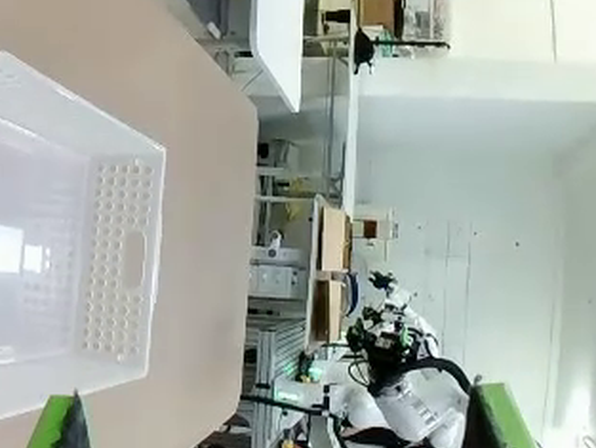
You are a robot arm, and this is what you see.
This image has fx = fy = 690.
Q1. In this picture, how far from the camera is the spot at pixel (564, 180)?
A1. around 4.808 metres

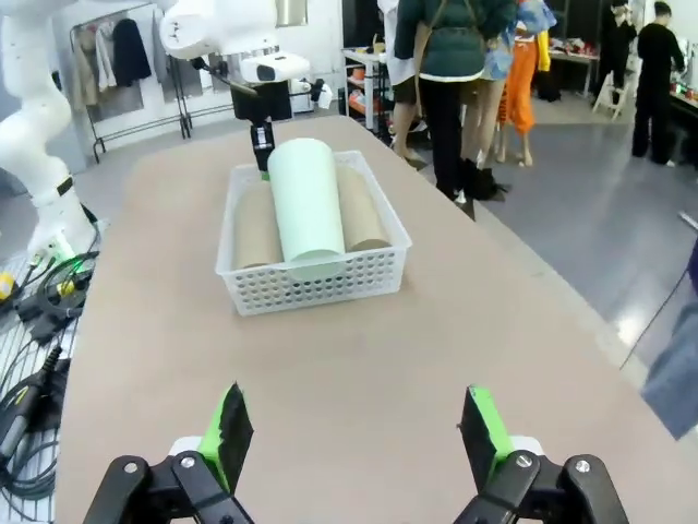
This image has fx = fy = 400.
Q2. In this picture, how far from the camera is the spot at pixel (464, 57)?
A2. around 1.611 metres

